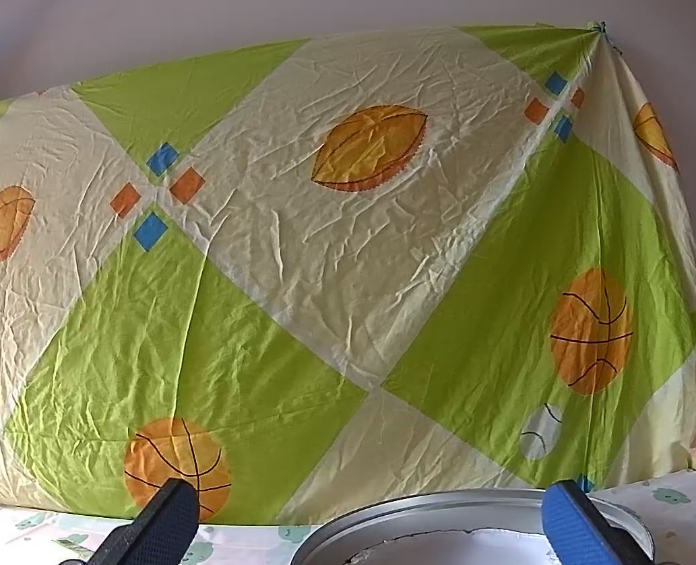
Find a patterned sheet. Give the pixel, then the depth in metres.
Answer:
(298, 277), 0.468 metres

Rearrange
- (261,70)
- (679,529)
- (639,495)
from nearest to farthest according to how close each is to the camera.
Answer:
(679,529), (639,495), (261,70)

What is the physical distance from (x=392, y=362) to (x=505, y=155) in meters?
0.309

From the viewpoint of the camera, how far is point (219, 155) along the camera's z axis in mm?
496

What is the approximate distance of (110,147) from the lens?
0.503m

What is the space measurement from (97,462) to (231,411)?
21.2cm

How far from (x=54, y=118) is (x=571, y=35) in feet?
2.836

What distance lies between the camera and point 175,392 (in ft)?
1.447

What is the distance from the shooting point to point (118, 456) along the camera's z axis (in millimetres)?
432

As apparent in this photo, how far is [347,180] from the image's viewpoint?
49.1cm

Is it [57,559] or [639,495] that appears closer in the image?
[57,559]

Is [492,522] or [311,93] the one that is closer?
[492,522]

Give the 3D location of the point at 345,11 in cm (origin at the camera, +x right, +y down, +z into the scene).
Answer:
(-1.0, -43.2, 55.2)

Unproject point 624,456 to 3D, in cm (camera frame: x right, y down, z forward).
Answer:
(38.2, 22.2, 43.9)

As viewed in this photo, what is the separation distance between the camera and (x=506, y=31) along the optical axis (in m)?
0.550

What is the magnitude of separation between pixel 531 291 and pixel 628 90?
1.420 ft

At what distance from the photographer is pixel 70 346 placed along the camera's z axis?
0.452 meters

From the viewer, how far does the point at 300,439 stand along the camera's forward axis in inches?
17.71
